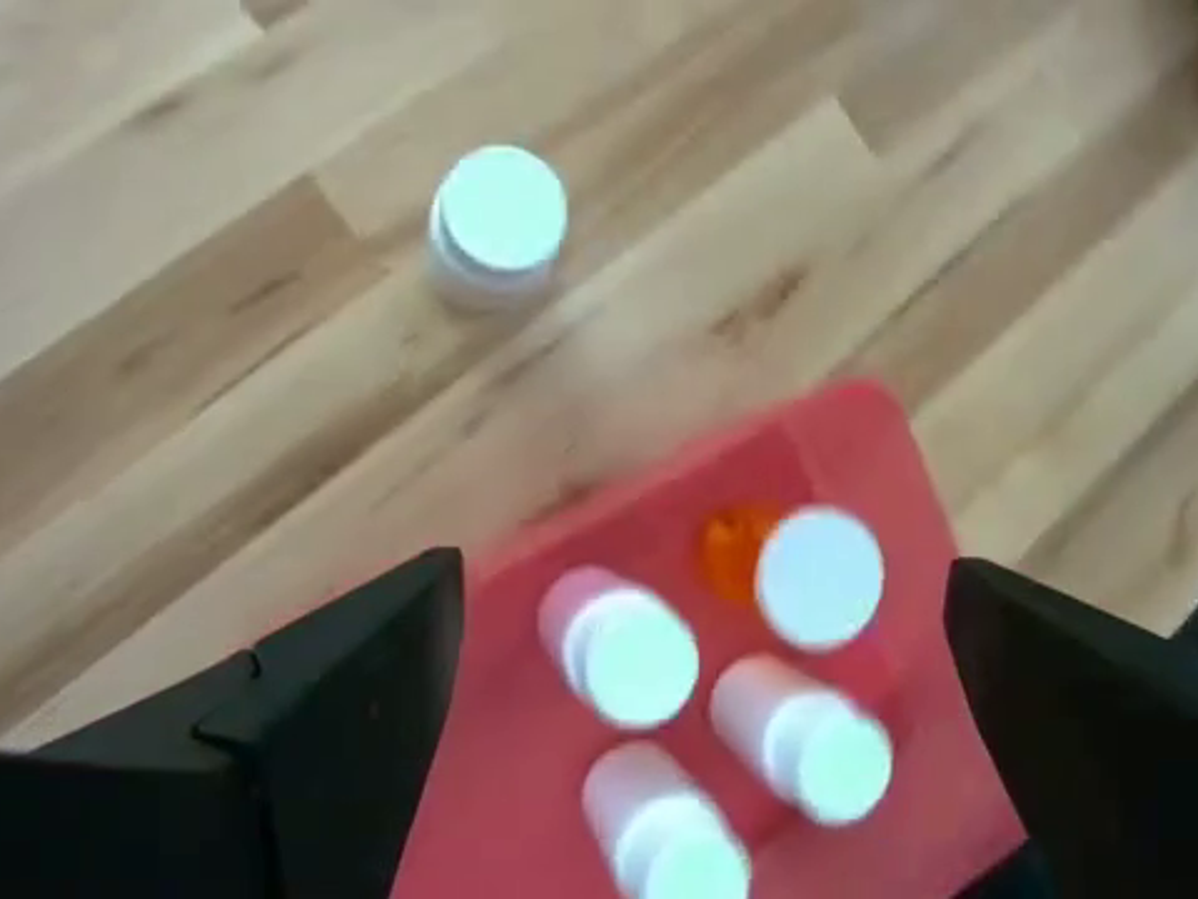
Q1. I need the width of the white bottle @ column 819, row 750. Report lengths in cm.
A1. 3.9

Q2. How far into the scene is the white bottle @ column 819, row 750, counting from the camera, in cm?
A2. 26.5

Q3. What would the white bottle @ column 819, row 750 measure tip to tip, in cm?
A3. 7.5

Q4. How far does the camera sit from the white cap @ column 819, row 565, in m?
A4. 0.269

